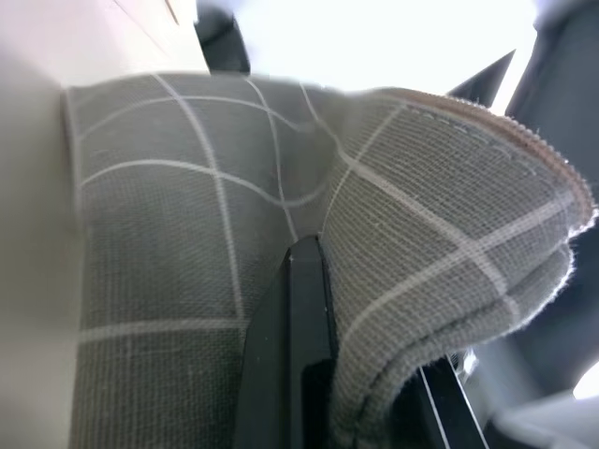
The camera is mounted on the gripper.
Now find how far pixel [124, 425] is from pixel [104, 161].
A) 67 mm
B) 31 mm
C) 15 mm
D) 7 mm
A
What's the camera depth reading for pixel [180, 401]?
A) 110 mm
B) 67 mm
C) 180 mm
B
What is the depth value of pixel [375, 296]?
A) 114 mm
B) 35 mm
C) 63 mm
C
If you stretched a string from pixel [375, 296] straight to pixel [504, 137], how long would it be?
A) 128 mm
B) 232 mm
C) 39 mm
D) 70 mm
C
